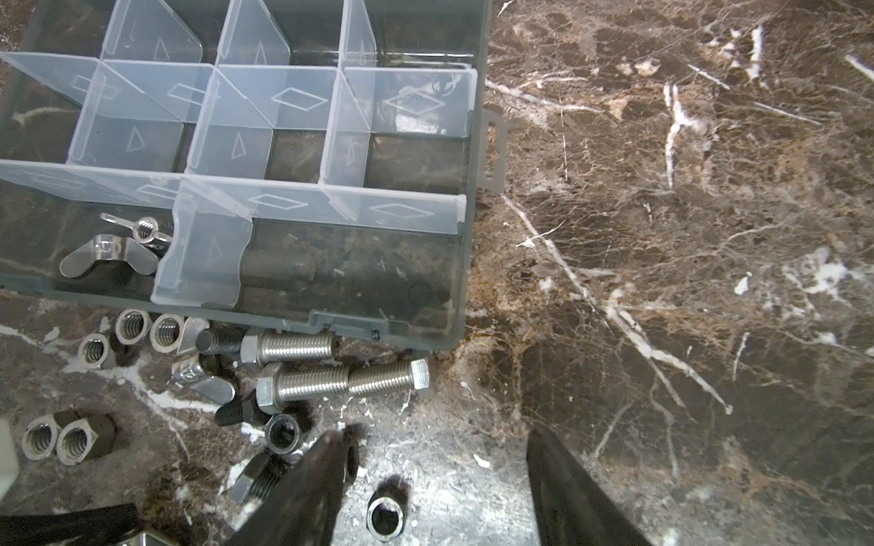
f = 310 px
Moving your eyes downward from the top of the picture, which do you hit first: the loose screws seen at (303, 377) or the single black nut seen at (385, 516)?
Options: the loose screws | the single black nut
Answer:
the loose screws
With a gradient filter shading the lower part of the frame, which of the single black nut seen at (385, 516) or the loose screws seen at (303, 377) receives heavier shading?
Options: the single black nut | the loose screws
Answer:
the single black nut
